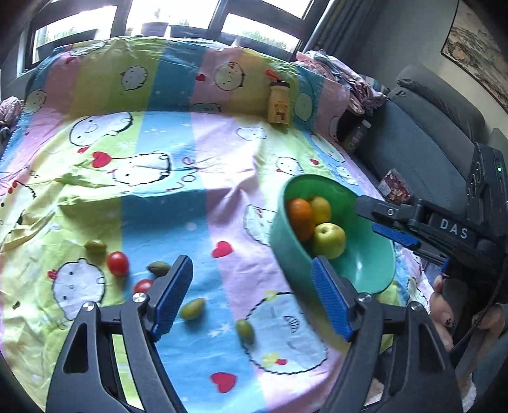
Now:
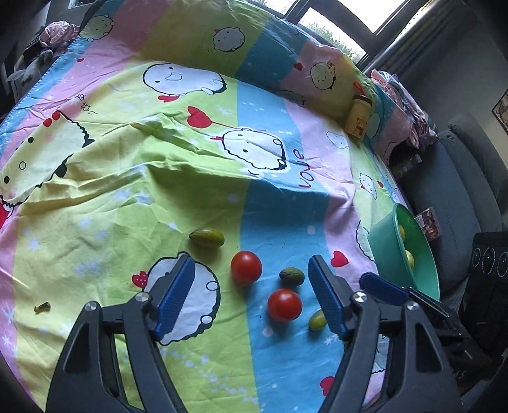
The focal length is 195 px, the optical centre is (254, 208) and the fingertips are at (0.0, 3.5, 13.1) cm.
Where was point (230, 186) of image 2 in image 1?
[107, 206]
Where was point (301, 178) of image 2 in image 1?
[178, 182]
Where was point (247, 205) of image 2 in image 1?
[122, 217]
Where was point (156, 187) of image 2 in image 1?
[64, 218]
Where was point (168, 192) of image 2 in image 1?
[72, 220]
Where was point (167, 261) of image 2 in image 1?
[71, 264]
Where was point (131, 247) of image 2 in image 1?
[47, 255]
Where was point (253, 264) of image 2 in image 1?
[120, 261]
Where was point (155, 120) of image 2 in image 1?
[68, 172]
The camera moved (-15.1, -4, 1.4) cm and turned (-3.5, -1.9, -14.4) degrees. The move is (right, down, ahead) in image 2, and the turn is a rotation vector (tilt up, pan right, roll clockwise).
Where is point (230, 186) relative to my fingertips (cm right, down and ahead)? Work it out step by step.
Same point in image 1: (107, 206)
Lens distortion: too large to triangulate
Depth by eye ≈ 18.8 cm
Right of the camera = (x − centre x) × depth / focal length = (230 − 254) × 18.8 / 195 = -2.3 cm
Down from the camera = (y − centre y) × depth / focal length = (186 − 208) × 18.8 / 195 = -2.1 cm
From the fingertips = (right, down, depth) − fingertips = (-2.3, -2.1, 18.8) − (0.0, 3.5, 13.1) = (-2.3, -5.6, 5.7) cm
Between the fingers? no
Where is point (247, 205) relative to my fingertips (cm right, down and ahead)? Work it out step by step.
Same point in image 1: (122, 217)
Lens distortion: too large to triangulate
Depth by eye ≈ 20.1 cm
Right of the camera = (x − centre x) × depth / focal length = (247 − 254) × 20.1 / 195 = -0.7 cm
Down from the camera = (y − centre y) × depth / focal length = (205 − 208) × 20.1 / 195 = -0.3 cm
From the fingertips = (right, down, depth) − fingertips = (-0.7, -0.3, 20.1) − (0.0, 3.5, 13.1) = (-0.7, -3.8, 7.0) cm
Between the fingers? no
